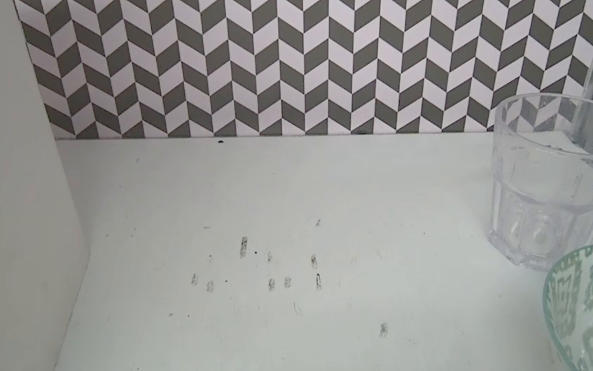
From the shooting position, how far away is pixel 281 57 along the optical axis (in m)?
0.457

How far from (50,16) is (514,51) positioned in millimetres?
450

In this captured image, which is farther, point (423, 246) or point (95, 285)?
point (423, 246)

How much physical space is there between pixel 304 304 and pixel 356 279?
41mm

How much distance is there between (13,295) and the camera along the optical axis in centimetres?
20.9

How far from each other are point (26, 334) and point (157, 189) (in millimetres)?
190

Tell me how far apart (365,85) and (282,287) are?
0.786ft

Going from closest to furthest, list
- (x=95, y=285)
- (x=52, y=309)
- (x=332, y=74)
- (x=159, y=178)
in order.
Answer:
1. (x=52, y=309)
2. (x=95, y=285)
3. (x=159, y=178)
4. (x=332, y=74)

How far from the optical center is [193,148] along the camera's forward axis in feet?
1.518

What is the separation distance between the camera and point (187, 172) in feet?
1.397

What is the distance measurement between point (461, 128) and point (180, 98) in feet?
0.973

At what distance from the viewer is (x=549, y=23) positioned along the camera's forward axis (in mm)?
451

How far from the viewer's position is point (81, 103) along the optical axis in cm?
47.0

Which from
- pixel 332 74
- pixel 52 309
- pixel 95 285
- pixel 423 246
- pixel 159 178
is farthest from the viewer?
pixel 332 74

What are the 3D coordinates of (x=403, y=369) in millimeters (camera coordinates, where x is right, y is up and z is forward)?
(57, -91, 264)

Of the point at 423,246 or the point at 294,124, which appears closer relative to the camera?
the point at 423,246

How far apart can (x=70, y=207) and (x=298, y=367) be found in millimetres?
167

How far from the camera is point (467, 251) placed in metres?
0.341

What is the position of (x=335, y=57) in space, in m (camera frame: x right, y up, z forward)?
(0.038, 0.119, 0.458)

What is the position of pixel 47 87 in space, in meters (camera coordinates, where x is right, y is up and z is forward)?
(-0.252, 0.093, 0.459)

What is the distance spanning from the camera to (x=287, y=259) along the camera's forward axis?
33.1 cm

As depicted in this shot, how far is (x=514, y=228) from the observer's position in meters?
0.320

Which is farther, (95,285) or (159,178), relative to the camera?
(159,178)
